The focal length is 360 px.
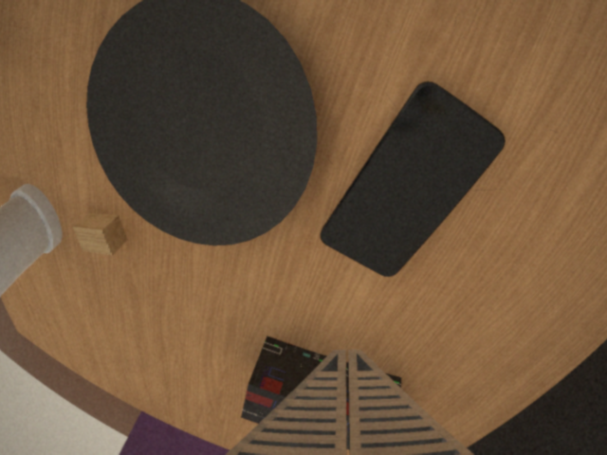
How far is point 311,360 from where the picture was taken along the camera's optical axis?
353 millimetres

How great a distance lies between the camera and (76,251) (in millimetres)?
383

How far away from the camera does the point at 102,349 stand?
0.51m

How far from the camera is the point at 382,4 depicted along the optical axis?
18.1 cm

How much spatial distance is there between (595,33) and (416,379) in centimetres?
36.6

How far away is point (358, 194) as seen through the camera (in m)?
0.24

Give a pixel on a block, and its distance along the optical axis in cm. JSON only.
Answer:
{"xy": [101, 233], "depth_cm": 30.7}

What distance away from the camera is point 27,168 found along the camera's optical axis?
333 mm

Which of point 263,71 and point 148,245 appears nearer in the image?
point 263,71

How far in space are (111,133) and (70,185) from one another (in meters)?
0.12

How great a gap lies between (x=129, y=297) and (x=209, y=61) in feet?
1.00

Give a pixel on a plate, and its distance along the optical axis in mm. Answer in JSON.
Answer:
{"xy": [202, 118], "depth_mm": 246}

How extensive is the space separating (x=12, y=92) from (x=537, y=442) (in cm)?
99.5

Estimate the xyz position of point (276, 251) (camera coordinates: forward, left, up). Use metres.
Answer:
(0.301, 0.023, -0.020)

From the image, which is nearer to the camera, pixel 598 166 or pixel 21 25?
pixel 598 166

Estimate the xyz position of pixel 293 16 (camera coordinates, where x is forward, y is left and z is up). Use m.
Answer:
(0.197, 0.009, 0.133)

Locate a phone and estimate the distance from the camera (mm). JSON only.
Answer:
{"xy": [412, 180], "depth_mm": 229}

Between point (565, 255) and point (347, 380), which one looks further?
point (347, 380)

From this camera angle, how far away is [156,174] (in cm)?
28.1

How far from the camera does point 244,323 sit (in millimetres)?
365
